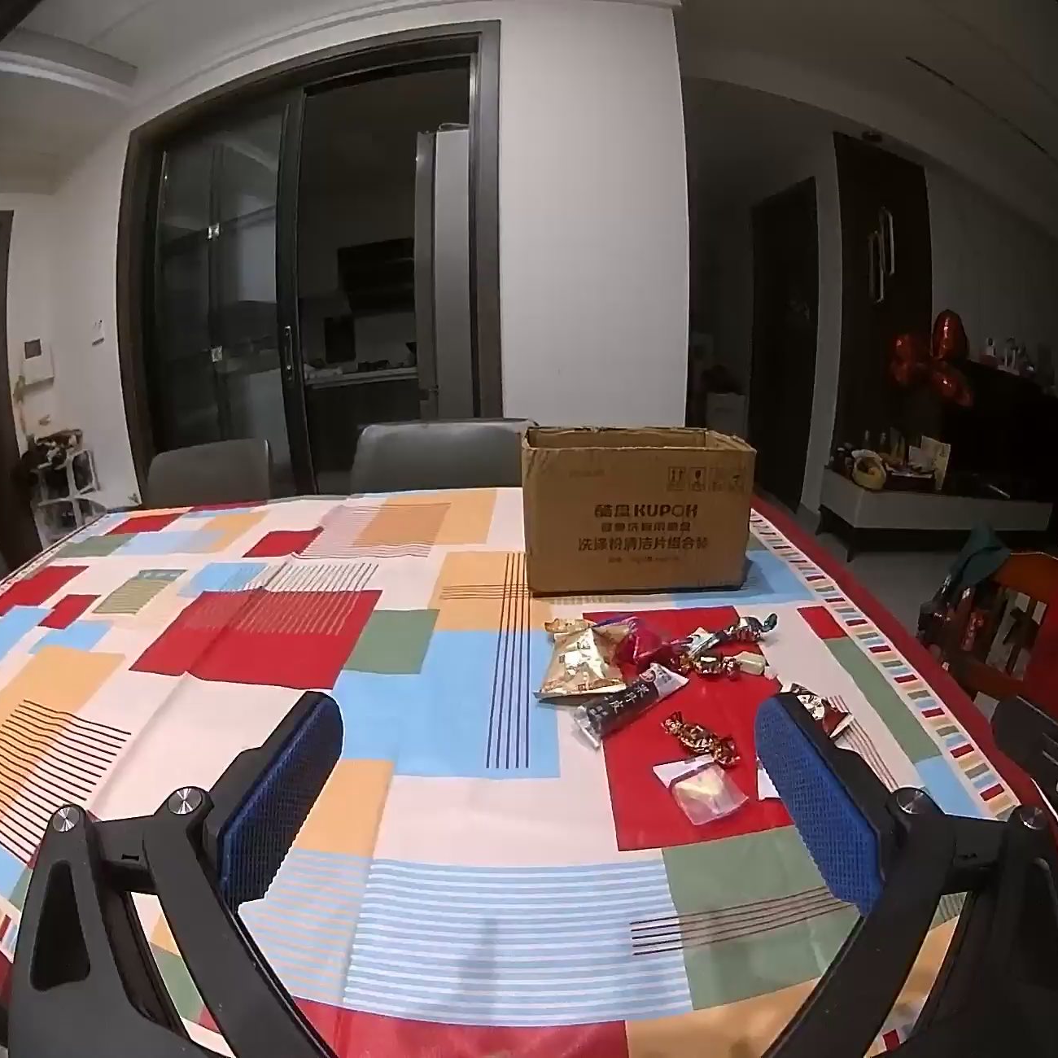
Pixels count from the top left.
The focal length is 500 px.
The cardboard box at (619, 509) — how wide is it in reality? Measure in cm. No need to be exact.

23 centimeters

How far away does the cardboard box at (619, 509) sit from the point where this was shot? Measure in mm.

480 millimeters

